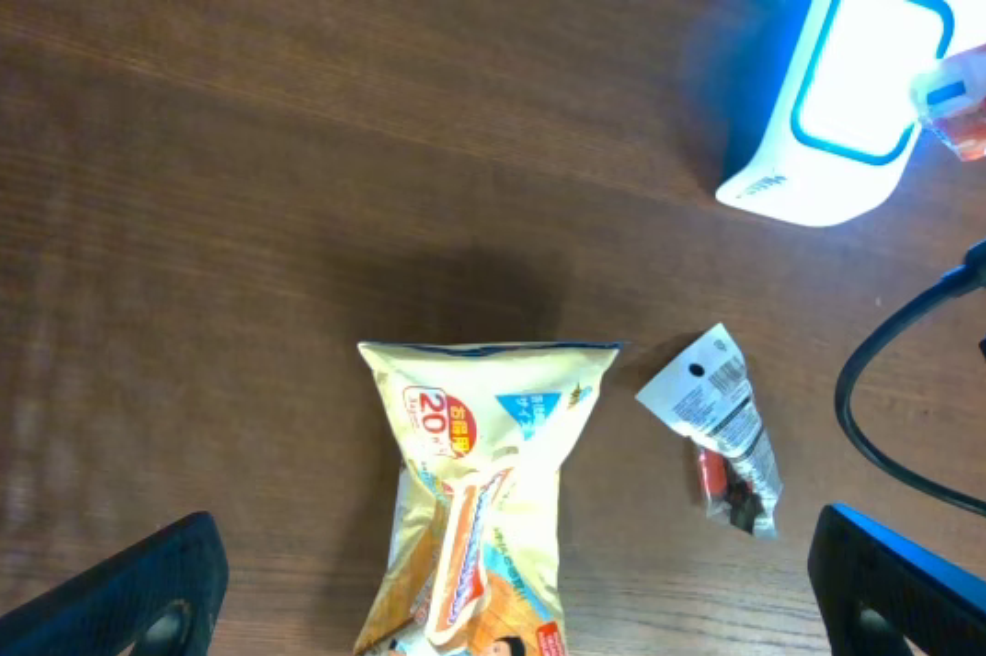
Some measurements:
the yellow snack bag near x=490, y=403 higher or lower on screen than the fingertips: higher
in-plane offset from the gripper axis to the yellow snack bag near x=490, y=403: 15 millimetres to the left; 84 millimetres down
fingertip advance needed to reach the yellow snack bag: 171 millimetres
